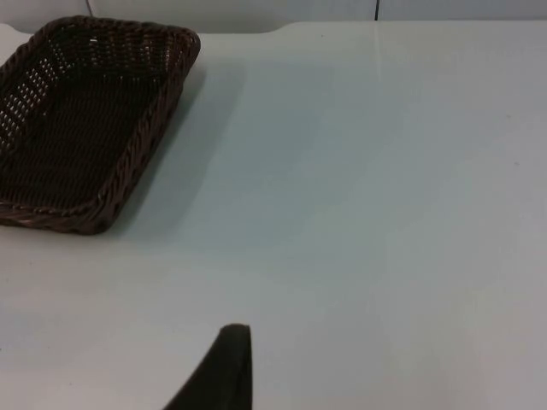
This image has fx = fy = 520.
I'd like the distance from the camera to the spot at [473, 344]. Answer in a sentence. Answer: The spot at [473, 344] sits about 0.409 metres away.
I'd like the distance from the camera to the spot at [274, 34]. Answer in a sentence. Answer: The spot at [274, 34] sits about 0.703 metres away.
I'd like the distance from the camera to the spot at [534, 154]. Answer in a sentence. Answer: The spot at [534, 154] sits about 0.540 metres away.
